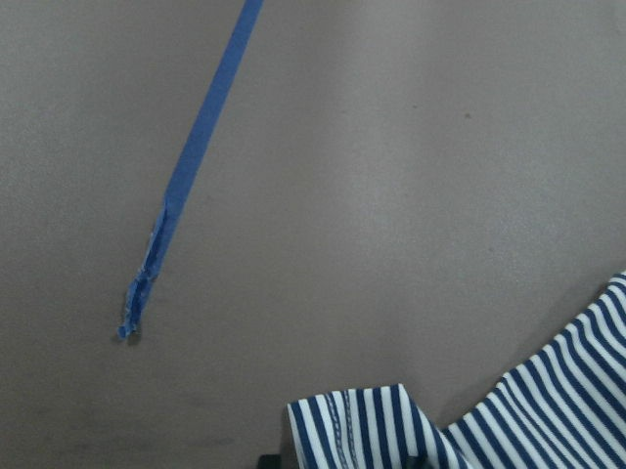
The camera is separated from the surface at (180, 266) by 7.2 inches.
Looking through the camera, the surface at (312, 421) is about 6.3 inches away.
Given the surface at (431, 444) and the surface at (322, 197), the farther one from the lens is the surface at (322, 197).
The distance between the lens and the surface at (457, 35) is 9.7 inches.
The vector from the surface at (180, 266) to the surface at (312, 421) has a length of 3.1 inches.
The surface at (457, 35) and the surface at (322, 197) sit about 5.0 inches from each other.
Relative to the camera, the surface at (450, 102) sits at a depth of 8.9 inches.
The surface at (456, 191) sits 8.1 inches from the camera.
